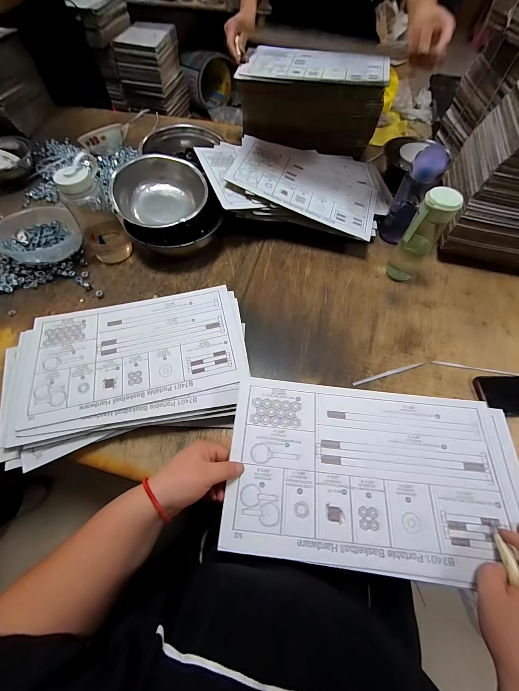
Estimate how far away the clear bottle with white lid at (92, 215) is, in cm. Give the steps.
Edge pixels: (74, 158), (120, 263)
Physical size ≈ 25.7 cm
Apparent size = √((120 − 74)² + (263 − 158)²) = 115 px
Focal length ≈ 270 px
Distance from the camera = focal length × physical size ÷ apparent size = 270 × 25.7 ÷ 115 = 60.3 cm
